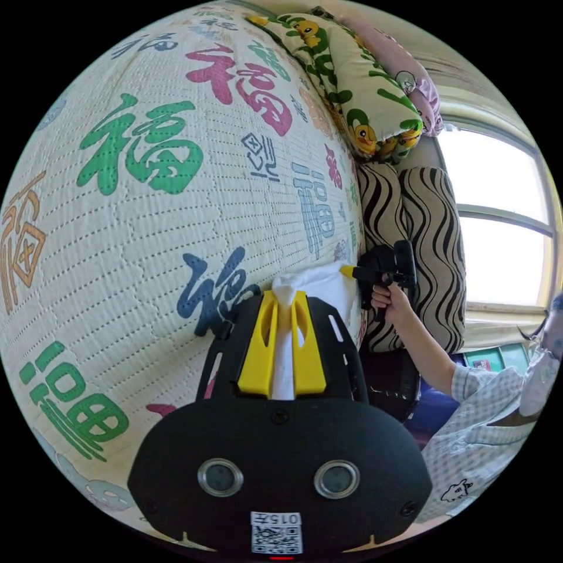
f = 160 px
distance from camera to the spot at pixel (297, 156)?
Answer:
~22.5 cm
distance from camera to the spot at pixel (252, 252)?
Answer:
~16.3 cm
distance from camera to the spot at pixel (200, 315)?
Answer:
~12.0 cm
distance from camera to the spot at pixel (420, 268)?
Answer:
~71.9 cm
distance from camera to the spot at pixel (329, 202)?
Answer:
~33.5 cm
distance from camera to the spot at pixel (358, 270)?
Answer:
~34.7 cm
